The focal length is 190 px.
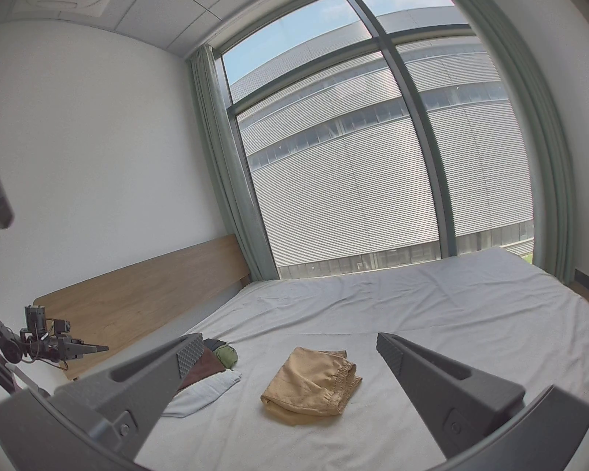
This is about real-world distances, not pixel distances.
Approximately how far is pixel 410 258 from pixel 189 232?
1.643 meters

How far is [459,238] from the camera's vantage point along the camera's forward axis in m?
1.030

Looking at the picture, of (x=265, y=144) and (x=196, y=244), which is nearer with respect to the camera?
(x=196, y=244)

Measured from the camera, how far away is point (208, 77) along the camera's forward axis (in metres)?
1.397

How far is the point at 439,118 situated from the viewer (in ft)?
3.120

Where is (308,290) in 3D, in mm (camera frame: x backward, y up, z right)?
(-1224, -363, 93)

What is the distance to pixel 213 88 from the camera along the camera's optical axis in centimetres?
140.2

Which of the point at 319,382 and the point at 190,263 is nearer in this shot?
the point at 319,382

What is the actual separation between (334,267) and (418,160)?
1.007 m

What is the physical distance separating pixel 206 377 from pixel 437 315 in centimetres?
90.0

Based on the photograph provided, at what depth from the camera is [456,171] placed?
0.976 m

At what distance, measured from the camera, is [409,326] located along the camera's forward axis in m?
0.606

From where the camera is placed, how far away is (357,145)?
4.172ft

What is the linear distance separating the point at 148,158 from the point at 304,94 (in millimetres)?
1285

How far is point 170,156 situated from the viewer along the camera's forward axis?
1.248 m

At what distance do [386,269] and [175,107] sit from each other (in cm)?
217.3

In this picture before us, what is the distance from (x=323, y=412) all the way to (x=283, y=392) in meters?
0.136

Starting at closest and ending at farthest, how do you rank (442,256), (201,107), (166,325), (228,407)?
(228,407) → (166,325) → (442,256) → (201,107)

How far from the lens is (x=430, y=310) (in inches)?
25.38

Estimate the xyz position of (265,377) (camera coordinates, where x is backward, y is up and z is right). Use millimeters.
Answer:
(-555, -491, -99)

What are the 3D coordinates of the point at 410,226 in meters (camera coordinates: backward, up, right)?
(-1.236, 0.067, 0.829)

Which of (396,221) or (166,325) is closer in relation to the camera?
(166,325)

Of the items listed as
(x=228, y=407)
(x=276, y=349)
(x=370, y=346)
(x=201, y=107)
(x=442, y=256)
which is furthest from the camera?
(x=201, y=107)
